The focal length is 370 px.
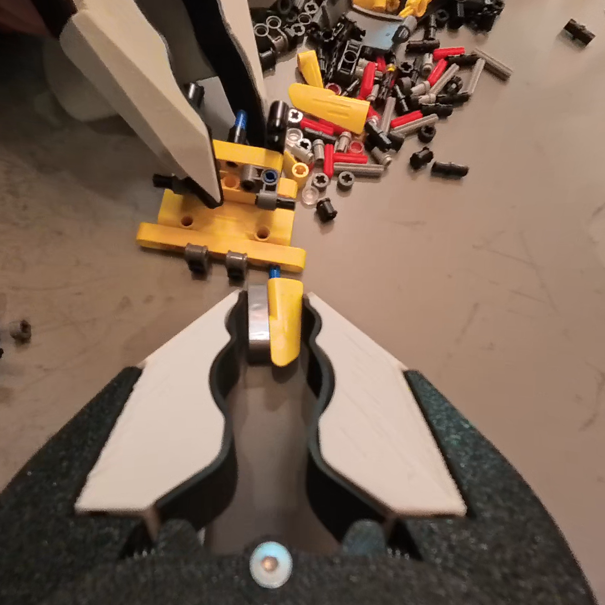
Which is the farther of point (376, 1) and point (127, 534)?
point (376, 1)

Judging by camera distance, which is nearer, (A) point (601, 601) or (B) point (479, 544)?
(B) point (479, 544)

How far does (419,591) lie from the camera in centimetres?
4.7

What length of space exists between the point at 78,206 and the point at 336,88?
5.28 inches

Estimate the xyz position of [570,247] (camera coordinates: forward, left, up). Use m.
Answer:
(0.183, -0.123, 0.024)

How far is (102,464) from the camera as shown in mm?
65

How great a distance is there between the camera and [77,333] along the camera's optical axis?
0.465 ft

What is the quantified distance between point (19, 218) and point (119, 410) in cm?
12.6

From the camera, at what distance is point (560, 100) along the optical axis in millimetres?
208

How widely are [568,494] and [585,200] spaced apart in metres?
0.135

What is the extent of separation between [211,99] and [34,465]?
17.5 centimetres

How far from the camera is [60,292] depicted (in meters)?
0.146

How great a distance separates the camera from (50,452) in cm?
6.7

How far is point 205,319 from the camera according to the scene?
0.113 meters

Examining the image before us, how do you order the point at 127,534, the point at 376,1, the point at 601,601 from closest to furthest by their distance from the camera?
the point at 127,534, the point at 601,601, the point at 376,1

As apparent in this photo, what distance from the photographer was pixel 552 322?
17.0 centimetres

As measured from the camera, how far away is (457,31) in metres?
0.214

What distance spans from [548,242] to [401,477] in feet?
0.527

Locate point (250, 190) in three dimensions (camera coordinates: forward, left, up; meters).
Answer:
(0.153, 0.022, 0.044)

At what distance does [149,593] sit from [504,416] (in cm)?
15.1

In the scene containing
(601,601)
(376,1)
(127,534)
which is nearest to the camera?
(127,534)

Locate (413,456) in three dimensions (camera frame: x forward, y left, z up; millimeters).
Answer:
(71, -21, -31)
